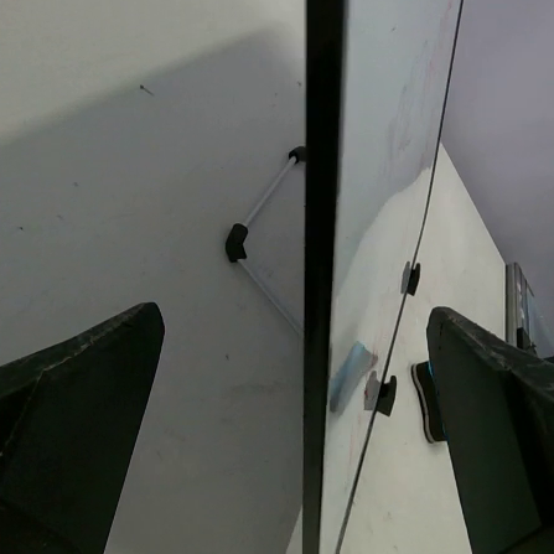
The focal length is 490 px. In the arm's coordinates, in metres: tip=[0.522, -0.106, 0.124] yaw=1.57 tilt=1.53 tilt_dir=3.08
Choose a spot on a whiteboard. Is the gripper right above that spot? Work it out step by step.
Whiteboard: at (321, 207)
Going straight down, the gripper lands at: (98, 392)
Gap right in the image: about -0.047 m (as if seen from straight overhead; perspective puts the point's pixel right of the landing spot)
Gap up in the image: about -0.014 m (as if seen from straight overhead; perspective puts the point's pixel above the landing spot)
Image right, in the arm's axes = (cos(yaw), sin(yaw)) = (cos(1.57), sin(1.57)) = (0.001, 1.000)
Image up, in the arm's axes = (-sin(yaw), cos(yaw)) = (-1.000, 0.001)
Move = gap right * image right + gap up * image up = -0.047 * (0.001, 1.000) + (-0.014) * (-1.000, 0.001) = (0.014, -0.047) m
New position = tip + move = (0.522, -0.106) + (0.014, -0.047) = (0.536, -0.153) m
Length of the move = sqrt(0.014^2 + (-0.047)^2) = 0.049 m
Lined up (within 0.02 m)? 0.049 >= 0.02, so no
